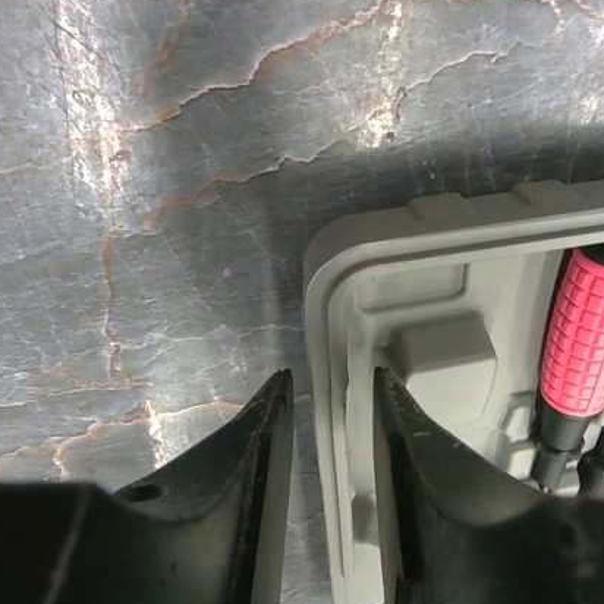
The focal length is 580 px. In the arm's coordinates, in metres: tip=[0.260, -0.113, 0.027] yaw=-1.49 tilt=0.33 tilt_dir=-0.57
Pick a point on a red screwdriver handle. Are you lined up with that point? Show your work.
Red screwdriver handle: at (591, 323)
Spot straight below the gripper: (332, 385)
Offset right in the image ≈ 0.067 m
Offset up in the image ≈ 0.015 m
Image right, in the arm's axes = (cos(yaw), sin(yaw)) = (cos(-1.49), sin(-1.49)) = (0.081, -0.997)
Image up, in the arm's axes = (-sin(yaw), cos(yaw)) = (0.997, 0.081)
Move = offset right × image right + offset up × image up = 0.067 × (0.081, -0.997) + 0.015 × (0.997, 0.081) = (0.020, -0.066) m
Target = tip + move = (0.260, -0.113) + (0.020, -0.066) = (0.280, -0.179) m
Length of the move = √(0.020² + (-0.066)²) = 0.069 m
Lined up (within 0.02 m)? 0.069 ≥ 0.02, so no
